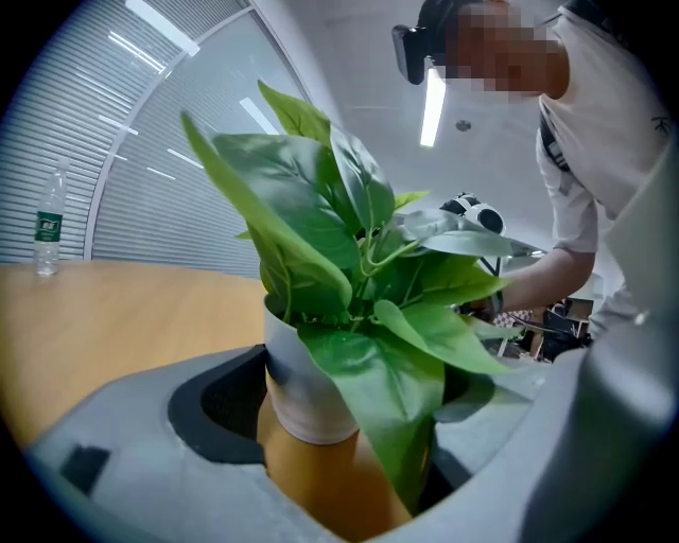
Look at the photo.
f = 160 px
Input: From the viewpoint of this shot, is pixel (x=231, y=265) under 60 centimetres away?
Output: no
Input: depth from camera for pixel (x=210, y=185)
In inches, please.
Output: around 25.8 inches
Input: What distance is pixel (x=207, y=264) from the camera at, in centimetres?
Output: around 75.3 centimetres
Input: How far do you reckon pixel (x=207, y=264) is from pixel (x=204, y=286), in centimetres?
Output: around 55.4 centimetres
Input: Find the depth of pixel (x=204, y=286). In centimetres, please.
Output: around 35.9 centimetres
